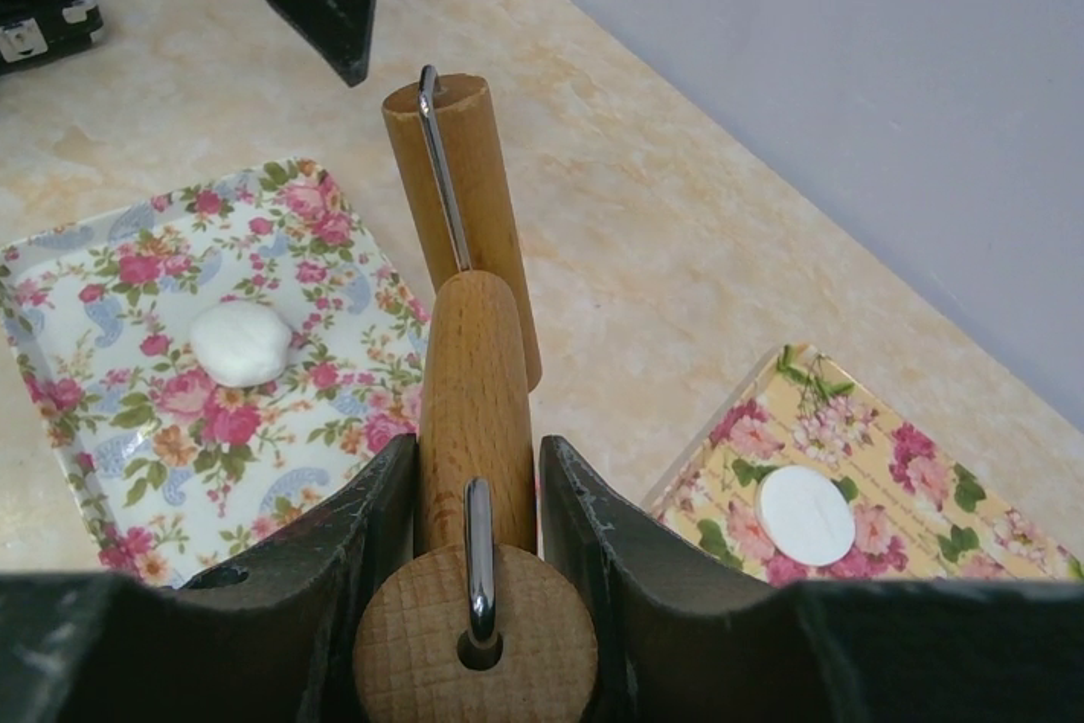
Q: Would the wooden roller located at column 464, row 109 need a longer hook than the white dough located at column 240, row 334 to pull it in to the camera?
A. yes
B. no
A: B
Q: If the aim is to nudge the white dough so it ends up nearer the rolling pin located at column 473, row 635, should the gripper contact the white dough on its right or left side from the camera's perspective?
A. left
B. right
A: A
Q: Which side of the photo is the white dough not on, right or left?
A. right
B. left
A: A
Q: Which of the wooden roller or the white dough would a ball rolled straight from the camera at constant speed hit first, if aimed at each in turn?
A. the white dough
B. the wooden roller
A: B
